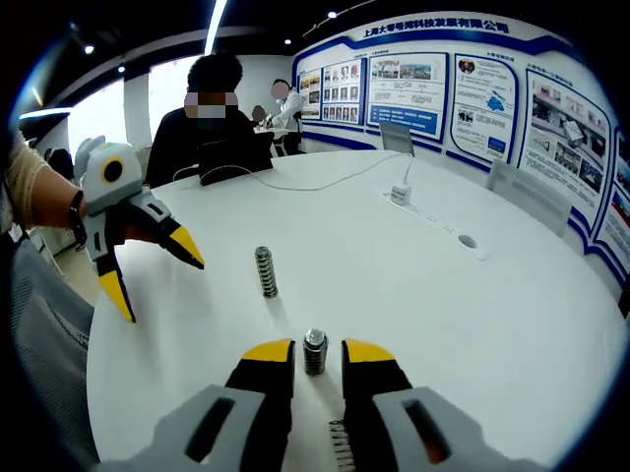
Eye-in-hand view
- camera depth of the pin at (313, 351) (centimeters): 11
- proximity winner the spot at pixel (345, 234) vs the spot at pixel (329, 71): spot at pixel (345, 234)
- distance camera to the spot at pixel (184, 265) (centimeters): 24
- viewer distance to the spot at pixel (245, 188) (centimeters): 47
